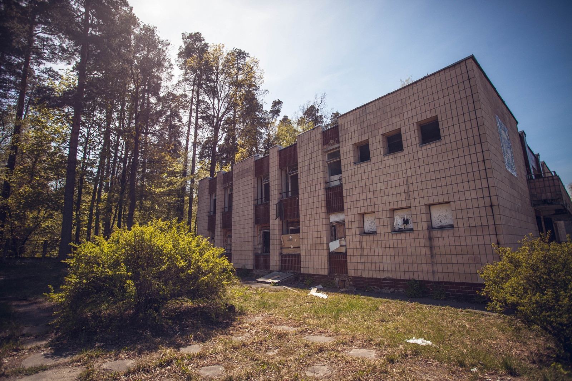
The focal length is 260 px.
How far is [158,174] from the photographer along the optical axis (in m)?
22.9

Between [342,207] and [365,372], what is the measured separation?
8414mm

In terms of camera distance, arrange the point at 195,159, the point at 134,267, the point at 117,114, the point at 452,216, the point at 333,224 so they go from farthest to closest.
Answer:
the point at 195,159, the point at 117,114, the point at 333,224, the point at 452,216, the point at 134,267

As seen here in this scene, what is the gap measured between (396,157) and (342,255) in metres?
4.69

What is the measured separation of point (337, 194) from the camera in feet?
38.7

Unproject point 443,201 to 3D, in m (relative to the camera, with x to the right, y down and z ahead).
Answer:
(5.23, 0.36, 8.53)

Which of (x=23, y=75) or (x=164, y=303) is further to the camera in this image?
(x=23, y=75)

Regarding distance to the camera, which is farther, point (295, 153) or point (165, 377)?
point (295, 153)

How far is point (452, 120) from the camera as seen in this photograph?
8.67 meters

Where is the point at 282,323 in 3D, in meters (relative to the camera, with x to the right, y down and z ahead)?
(-0.09, 3.10, 5.94)

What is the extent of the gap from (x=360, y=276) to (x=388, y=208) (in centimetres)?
301

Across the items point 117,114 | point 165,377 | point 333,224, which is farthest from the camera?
point 117,114

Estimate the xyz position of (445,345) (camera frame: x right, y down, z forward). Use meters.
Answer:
(2.60, 2.53, 4.18)

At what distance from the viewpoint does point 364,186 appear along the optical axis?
10.7 metres

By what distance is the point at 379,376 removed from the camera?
3.31m

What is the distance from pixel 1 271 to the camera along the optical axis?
42.3ft

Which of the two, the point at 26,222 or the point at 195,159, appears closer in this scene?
the point at 26,222

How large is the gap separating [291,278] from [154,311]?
8.04 metres

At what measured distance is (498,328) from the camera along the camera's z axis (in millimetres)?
4906

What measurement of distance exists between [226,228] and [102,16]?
15454mm

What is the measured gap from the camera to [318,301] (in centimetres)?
830

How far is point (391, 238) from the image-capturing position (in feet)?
31.3

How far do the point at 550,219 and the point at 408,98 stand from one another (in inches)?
490
